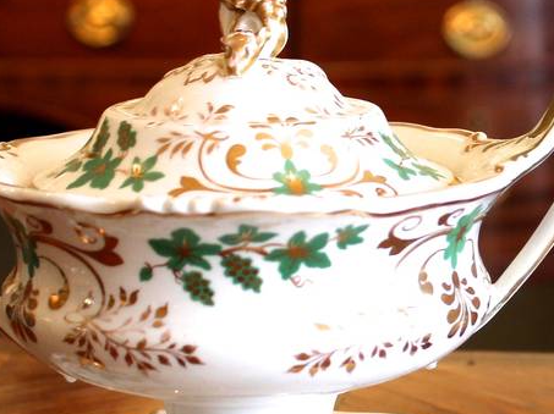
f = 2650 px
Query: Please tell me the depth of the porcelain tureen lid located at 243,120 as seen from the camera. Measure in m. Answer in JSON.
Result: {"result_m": 0.742}
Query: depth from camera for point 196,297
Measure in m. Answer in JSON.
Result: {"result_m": 0.726}
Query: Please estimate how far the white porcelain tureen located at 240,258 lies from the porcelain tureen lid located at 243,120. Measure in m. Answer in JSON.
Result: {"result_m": 0.044}
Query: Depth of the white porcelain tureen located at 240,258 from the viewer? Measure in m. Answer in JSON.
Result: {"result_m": 0.719}
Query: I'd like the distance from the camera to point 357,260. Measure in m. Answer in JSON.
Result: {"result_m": 0.732}
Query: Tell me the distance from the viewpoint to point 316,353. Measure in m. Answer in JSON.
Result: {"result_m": 0.732}
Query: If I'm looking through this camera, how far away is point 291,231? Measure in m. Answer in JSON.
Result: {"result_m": 0.716}
